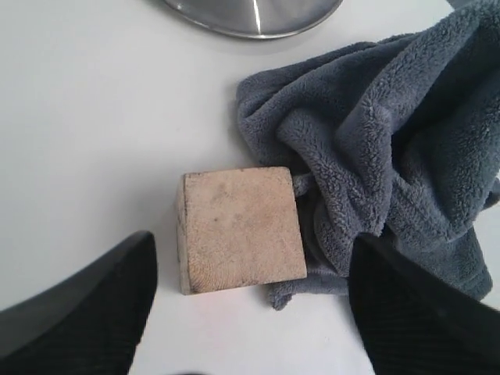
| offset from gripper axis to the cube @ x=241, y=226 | left by 5 mm, down by 50 mm |
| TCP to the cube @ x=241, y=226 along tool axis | 126 mm |
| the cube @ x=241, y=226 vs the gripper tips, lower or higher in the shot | higher |
